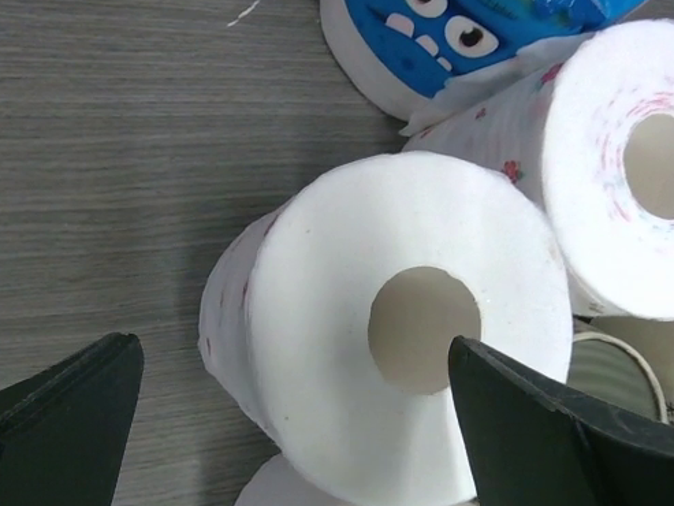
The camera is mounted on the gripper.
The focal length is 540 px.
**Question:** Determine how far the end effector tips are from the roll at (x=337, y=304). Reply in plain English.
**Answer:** Straight-line range from the fingertips to the roll at (x=337, y=304): 0.017m.

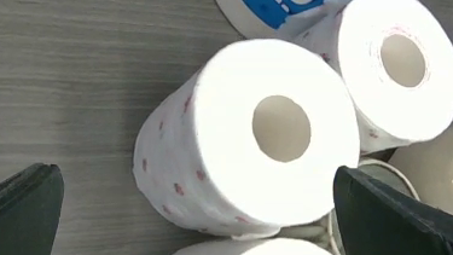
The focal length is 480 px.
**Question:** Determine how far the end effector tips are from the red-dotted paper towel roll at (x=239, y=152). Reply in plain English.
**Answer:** Straight-line range from the fingertips to the red-dotted paper towel roll at (x=239, y=152): 0.101m.

